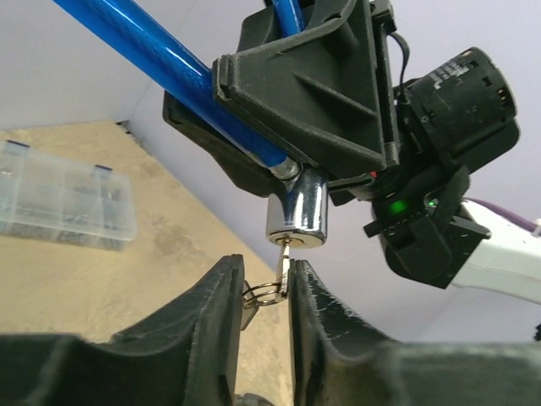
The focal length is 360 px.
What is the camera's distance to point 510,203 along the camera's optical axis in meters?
0.60

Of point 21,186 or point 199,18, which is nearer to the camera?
point 21,186

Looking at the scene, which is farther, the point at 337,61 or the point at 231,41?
the point at 231,41

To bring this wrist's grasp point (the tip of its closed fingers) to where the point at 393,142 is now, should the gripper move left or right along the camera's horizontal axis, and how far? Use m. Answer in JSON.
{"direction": "right", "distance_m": 0.058}

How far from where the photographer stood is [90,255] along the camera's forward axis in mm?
521

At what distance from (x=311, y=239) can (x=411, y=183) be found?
145 mm

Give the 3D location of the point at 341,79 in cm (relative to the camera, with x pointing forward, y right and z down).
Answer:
(16.2, 3.2, -5.5)

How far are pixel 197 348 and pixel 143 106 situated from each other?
844 millimetres

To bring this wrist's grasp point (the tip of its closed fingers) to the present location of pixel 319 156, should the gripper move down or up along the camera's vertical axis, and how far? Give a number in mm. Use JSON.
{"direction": "up", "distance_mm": 43}

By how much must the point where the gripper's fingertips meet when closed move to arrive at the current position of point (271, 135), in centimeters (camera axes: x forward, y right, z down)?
(-3.0, 0.2, -4.7)

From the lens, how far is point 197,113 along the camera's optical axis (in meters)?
0.11

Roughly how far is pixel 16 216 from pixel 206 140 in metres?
0.44

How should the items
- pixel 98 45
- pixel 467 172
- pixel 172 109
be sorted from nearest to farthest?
pixel 172 109
pixel 467 172
pixel 98 45

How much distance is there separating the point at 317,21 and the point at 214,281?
0.12m

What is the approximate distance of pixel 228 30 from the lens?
2.329 feet

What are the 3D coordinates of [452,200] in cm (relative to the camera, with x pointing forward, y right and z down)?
(23.5, 12.1, -0.1)

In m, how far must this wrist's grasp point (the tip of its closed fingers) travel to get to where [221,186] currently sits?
0.67

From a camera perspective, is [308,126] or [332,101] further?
[332,101]

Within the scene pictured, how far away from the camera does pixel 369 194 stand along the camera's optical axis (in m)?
0.25

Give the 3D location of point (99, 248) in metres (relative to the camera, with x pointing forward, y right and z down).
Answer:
(0.537, -0.249, 0.066)

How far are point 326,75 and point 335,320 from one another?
106 millimetres

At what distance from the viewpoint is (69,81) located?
627 millimetres

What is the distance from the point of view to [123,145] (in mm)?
755

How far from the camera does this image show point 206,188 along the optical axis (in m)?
0.82

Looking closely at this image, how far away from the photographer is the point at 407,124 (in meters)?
0.23

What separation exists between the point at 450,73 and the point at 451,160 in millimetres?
54

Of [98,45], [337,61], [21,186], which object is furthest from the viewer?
[98,45]
